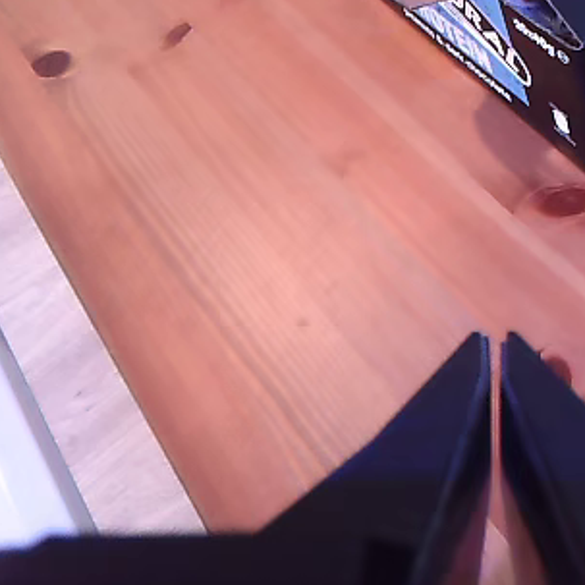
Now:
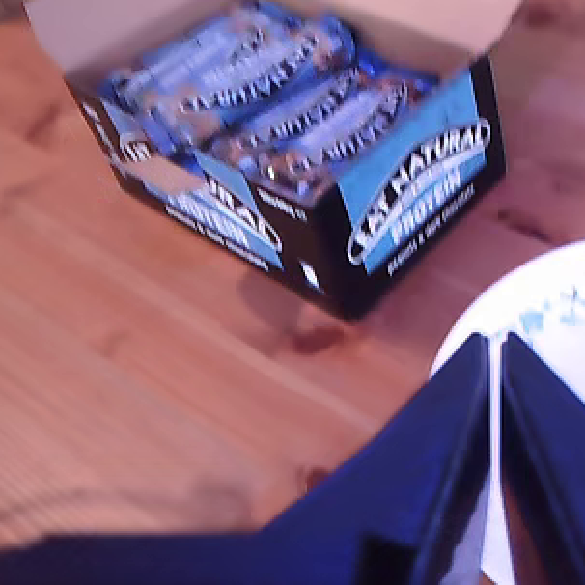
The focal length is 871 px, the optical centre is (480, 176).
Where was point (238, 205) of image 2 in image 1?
[486, 27]
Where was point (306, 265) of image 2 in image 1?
[557, 110]
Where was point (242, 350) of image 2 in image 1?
[478, 195]
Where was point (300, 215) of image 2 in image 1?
[560, 55]
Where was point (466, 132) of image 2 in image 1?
out of view
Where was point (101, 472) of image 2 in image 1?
[323, 305]
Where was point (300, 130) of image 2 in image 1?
out of view
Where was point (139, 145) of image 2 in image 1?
out of view
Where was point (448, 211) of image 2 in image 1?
out of view
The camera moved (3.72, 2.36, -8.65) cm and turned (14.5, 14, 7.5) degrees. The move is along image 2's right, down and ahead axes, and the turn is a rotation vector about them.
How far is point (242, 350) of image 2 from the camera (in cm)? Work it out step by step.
Match in image 1: (478, 195)
Lens distortion: small
With the camera's turn undone = (478, 195) rotated by (-14.5, -14, -7.5) degrees = (274, 441)
Parallax in y = 441 − 350 = 91 px
Pixels from centre = 441 − 176 = 265 px
Depth = (focal length × move down − pixels from centre × move ahead) / parallax = (871 × 2.36 − 265 × (-8.65)) / 91 = (2055.56 − (-2292.25)) / 91 = 4347.81 / 91 = 47.8 cm
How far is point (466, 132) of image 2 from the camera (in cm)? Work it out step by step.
Match in image 1: out of view, so can't triangulate
Estimated depth ≈ 49.1 cm
